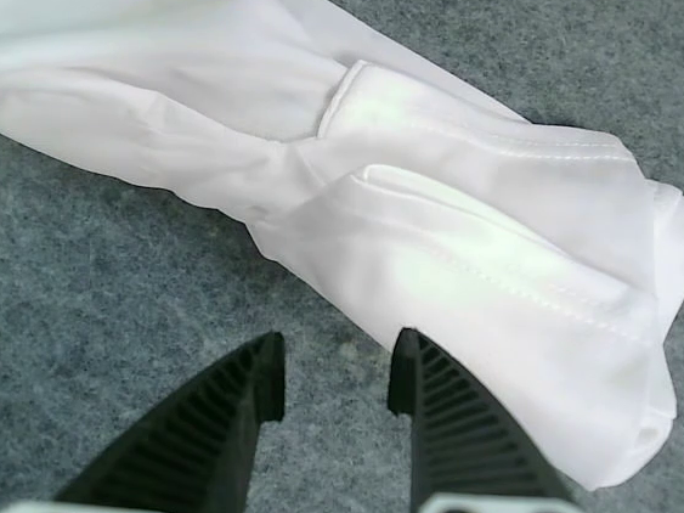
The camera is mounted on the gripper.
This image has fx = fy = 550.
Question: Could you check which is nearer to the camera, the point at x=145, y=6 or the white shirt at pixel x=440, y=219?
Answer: The closer one is the white shirt at pixel x=440, y=219.

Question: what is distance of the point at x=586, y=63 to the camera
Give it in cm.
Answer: 22.6 centimetres from the camera.

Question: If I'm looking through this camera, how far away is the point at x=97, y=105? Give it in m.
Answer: Somewhere near 0.166 metres.

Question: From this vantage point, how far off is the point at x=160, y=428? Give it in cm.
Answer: The camera is 9.3 centimetres from the point at x=160, y=428.

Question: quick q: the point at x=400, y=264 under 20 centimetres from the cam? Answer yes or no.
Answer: Yes

